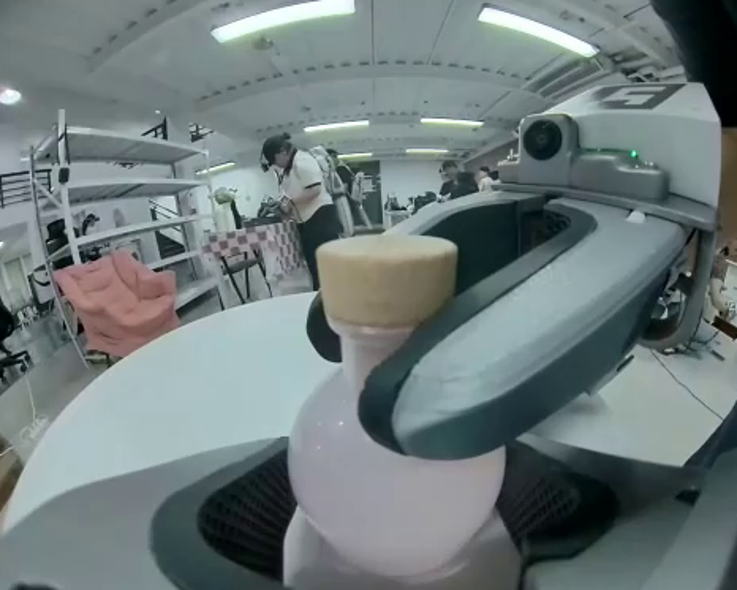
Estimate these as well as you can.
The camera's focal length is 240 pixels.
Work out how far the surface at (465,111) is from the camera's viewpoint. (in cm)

411.5

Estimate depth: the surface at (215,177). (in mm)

5179

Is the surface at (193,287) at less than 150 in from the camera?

yes

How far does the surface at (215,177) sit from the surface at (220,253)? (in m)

5.063

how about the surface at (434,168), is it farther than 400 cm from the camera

yes

